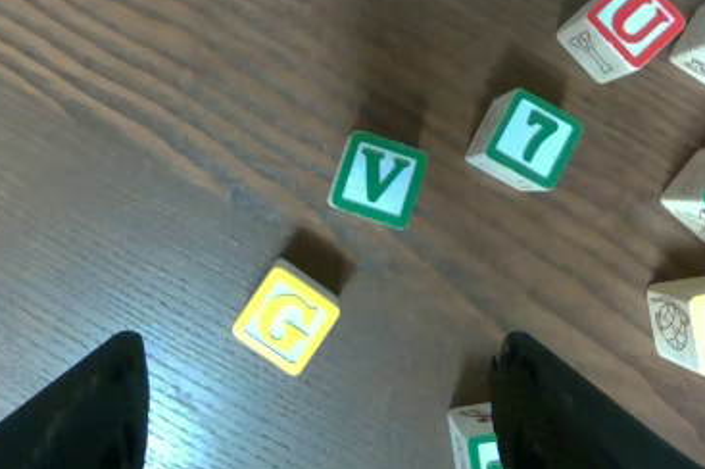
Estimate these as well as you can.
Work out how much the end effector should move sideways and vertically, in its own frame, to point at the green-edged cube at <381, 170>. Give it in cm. Right 2.5 centimeters and down 3.8 centimeters
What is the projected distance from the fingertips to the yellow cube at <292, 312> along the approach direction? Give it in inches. 4.3 inches
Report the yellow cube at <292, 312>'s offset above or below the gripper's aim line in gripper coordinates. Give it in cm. Down 8.2 centimeters
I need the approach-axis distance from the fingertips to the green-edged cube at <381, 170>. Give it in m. 0.135 meters
